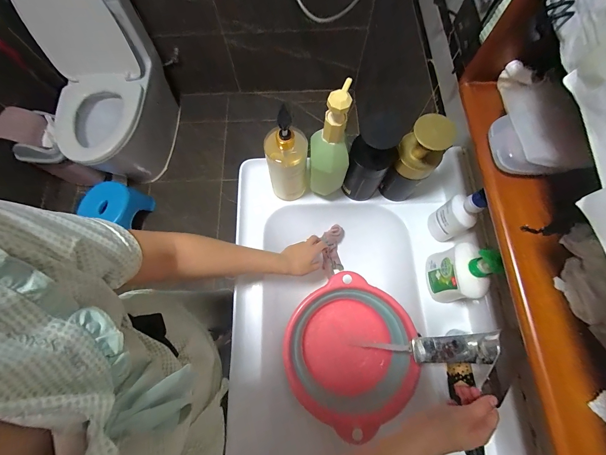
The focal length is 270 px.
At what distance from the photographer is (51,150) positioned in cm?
126.6

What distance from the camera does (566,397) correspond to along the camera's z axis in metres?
0.257

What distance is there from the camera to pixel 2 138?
1.203 metres

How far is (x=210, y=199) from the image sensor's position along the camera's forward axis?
1653 millimetres

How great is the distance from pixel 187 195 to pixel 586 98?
1674 millimetres

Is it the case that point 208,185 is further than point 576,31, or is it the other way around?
point 208,185

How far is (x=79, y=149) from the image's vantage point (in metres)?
1.257

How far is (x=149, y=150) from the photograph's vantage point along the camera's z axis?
148.3cm

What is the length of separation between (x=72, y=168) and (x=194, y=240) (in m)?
1.352

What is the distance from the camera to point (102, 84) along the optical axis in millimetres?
1341

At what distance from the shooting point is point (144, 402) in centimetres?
23.2

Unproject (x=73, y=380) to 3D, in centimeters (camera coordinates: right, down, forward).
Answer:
(-17.8, 11.9, 20.8)

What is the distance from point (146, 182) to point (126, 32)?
2.272 feet

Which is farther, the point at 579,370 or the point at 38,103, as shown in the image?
the point at 38,103

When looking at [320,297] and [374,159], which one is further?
[320,297]

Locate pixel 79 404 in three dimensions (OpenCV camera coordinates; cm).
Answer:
(-15.7, 12.4, 18.9)

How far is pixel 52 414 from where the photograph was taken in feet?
0.599

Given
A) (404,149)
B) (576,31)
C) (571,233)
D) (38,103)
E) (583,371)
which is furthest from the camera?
(38,103)

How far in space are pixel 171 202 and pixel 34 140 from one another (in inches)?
24.86

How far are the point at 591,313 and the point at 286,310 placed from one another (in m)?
0.506

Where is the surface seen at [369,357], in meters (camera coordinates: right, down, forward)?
(0.154, 0.301, 0.621)

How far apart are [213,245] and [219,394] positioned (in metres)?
0.256

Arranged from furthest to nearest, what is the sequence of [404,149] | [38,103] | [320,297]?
[38,103], [320,297], [404,149]
